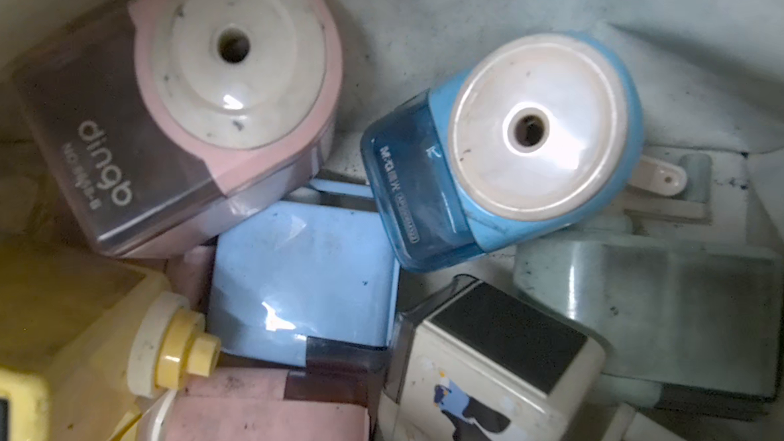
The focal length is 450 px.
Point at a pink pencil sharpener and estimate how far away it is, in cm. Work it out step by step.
Pixel: (181, 101)
Edge pixels: (56, 178), (337, 32)
Size in pixels = √((337 − 56)² + (178 − 32)²) = 317 px
Physical size ≈ 8.9 cm
Distance = focal length × physical size ÷ size in pixels = 450 × 8.9 ÷ 317 = 12.6 cm
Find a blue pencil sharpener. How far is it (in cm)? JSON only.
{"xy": [512, 148], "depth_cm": 13.1}
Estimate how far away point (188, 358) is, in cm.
13.9
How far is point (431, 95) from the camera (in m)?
0.14
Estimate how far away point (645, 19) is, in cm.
12.9
